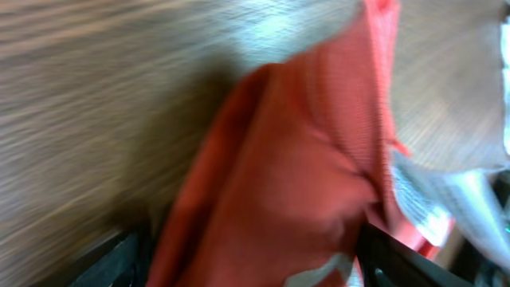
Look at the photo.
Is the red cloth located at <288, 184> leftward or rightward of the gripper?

right

